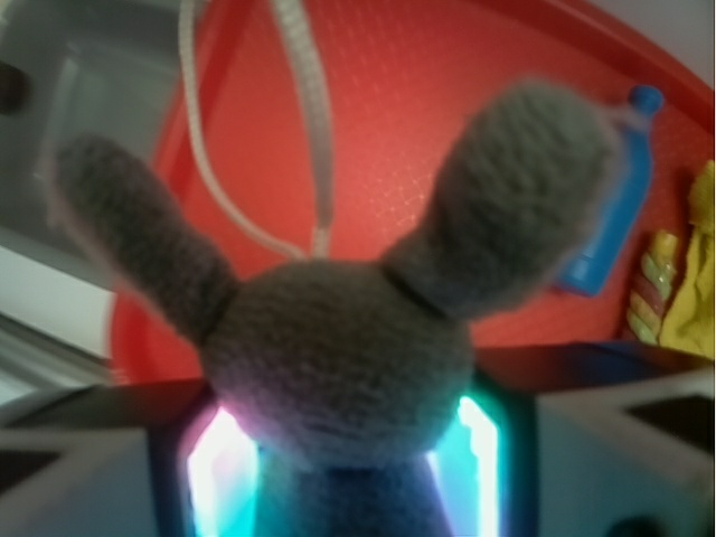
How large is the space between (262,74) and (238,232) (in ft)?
0.274

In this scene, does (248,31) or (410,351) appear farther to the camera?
(248,31)

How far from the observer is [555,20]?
0.568ft

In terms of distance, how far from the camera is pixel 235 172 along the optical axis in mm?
196

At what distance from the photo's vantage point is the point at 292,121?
0.627ft

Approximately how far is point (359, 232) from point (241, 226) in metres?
0.064

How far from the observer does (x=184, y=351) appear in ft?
0.696

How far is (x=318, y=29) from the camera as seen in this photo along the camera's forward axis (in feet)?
0.602

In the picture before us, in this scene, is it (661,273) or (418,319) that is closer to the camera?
(418,319)

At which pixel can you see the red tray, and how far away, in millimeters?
(425,147), 190 millimeters

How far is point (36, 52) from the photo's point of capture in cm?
19.6

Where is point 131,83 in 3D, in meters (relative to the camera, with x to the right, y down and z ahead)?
(-0.116, -0.106, 0.196)

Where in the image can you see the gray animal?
(336, 348)

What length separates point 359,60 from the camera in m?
0.185

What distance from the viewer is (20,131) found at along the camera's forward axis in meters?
0.203

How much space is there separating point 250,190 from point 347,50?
0.088 meters

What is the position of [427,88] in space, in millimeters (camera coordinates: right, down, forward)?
(45, -95, 186)

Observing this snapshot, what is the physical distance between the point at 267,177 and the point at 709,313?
26.2cm
